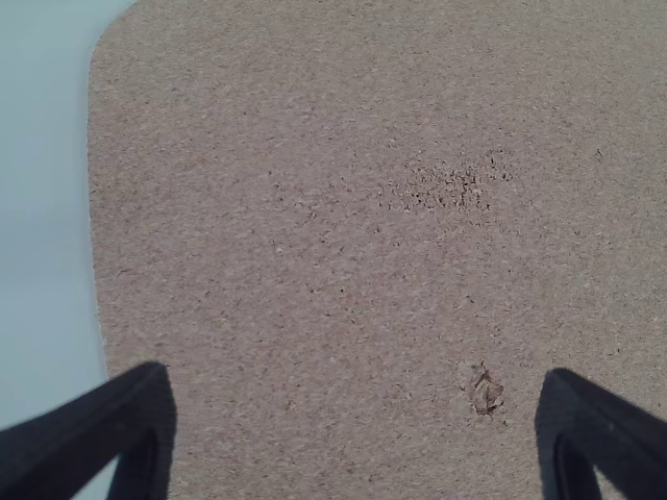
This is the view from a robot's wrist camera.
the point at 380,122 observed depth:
0.200 m.
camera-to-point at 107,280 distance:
0.179 m.
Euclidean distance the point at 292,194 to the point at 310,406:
0.070 m.
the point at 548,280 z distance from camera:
0.190 m.
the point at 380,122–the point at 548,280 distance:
0.081 m.
